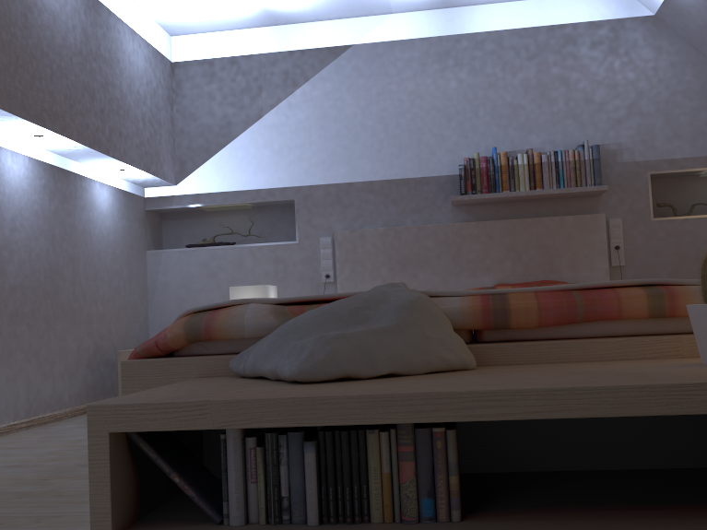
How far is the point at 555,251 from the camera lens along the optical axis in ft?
16.2

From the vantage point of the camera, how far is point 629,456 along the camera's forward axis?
6.35 ft

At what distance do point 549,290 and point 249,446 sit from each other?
1.06 m

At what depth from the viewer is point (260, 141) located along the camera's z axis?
534 cm

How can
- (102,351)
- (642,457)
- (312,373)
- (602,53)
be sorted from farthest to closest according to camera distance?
(602,53)
(102,351)
(642,457)
(312,373)

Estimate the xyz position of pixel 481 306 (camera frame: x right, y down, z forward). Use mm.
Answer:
(342, 111, 2188)

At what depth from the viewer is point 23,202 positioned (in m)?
3.91

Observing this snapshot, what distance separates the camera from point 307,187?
5.28m

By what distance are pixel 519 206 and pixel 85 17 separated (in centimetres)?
273

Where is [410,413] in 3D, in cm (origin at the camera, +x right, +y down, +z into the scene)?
(10, 27, 147)

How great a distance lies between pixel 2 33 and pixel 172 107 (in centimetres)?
203

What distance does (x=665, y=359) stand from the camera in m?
2.02

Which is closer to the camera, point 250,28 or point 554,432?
point 554,432

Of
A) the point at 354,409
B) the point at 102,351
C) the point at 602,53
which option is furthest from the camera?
the point at 602,53

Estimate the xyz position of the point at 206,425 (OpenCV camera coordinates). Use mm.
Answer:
(-272, 298, 1516)

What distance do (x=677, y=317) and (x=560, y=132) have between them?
3.12 metres

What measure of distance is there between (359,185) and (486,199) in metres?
0.82

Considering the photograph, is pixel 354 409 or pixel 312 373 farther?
pixel 312 373

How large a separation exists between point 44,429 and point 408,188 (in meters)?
2.60

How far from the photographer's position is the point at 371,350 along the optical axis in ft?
6.06

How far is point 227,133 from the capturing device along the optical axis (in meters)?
5.38

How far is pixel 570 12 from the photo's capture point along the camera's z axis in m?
5.11

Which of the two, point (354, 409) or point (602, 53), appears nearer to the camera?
point (354, 409)
